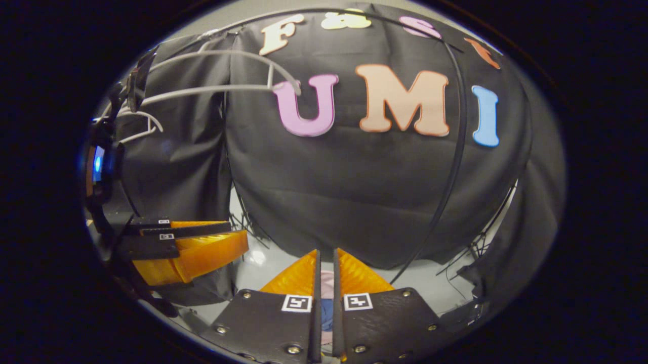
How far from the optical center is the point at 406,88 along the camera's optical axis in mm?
417

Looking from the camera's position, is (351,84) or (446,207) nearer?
(351,84)

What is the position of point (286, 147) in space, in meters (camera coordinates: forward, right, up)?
(0.677, -0.170, 0.195)

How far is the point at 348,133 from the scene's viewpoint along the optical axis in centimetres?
57.7

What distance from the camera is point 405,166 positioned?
57.1 cm

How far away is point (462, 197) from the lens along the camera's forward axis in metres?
0.53

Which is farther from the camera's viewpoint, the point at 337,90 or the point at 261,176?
the point at 261,176

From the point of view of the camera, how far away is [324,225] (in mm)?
808

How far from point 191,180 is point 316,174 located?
60.3 cm

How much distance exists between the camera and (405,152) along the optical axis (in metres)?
0.55

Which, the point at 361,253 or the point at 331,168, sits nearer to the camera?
the point at 331,168

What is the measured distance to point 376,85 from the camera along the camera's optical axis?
443 mm

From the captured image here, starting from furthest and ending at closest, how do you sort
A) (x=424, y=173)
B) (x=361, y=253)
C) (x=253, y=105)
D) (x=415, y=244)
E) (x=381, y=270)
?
(x=381, y=270) → (x=361, y=253) → (x=415, y=244) → (x=253, y=105) → (x=424, y=173)

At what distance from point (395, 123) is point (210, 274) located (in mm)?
1225

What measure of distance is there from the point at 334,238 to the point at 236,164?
0.71m

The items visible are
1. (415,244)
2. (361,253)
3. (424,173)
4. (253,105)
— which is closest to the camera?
(424,173)

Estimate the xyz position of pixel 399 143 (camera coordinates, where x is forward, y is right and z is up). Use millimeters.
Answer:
(540, 279, 181)

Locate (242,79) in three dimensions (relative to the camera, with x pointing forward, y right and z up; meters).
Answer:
(0.578, -0.429, 0.633)

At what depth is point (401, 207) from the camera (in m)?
0.65

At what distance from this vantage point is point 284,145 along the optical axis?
677 mm

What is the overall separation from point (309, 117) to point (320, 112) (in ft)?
0.18

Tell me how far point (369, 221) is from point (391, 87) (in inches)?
26.06

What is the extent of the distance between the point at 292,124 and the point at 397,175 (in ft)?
1.62
